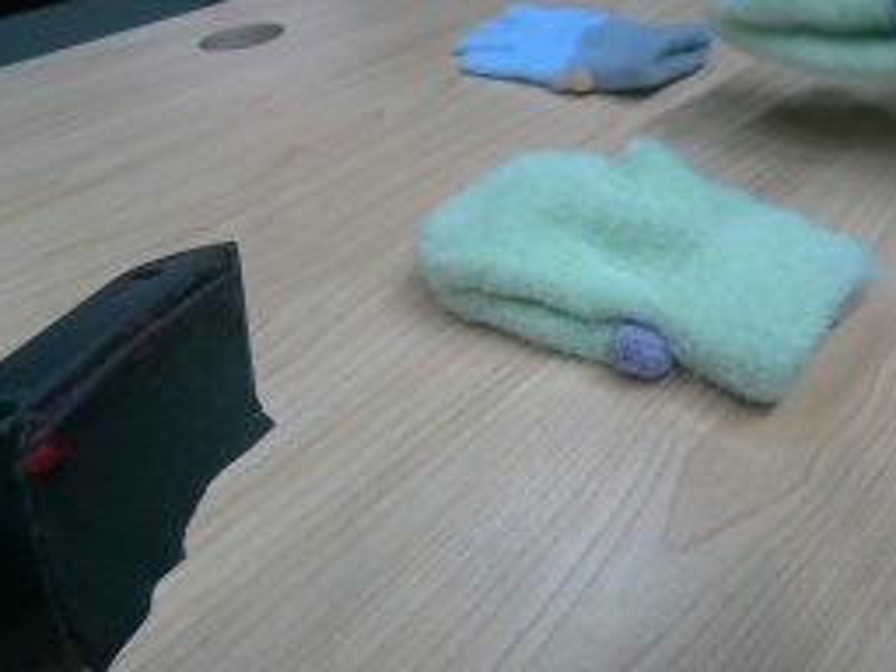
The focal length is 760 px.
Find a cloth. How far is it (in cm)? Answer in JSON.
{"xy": [586, 246], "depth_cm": 20.3}
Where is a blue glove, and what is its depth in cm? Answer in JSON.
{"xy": [572, 50], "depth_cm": 35.1}
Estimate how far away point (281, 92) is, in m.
0.367
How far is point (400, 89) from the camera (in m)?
0.358
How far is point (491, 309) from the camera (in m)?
0.202
